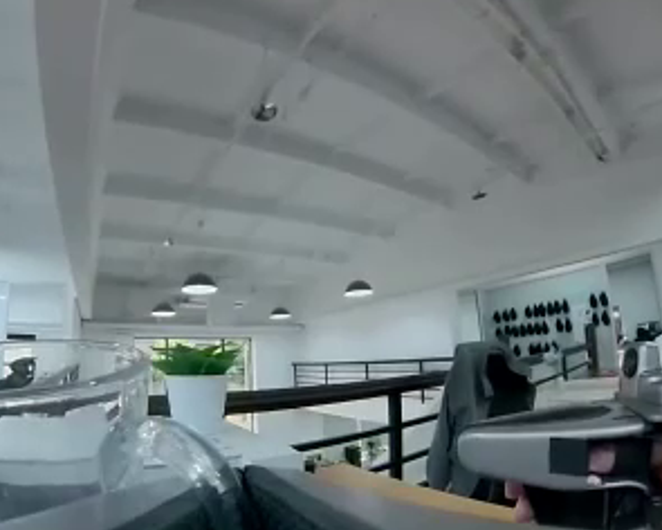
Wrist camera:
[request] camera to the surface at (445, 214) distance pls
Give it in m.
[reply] about 6.95 meters
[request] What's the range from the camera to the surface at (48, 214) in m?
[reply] about 4.10 meters
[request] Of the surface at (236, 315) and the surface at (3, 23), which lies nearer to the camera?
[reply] the surface at (3, 23)
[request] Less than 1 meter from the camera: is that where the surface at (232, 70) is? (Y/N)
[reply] N
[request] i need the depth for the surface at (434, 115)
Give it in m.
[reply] about 3.98 meters
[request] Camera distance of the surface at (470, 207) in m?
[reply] about 6.71 meters
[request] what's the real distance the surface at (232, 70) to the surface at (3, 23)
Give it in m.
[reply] about 2.09 meters
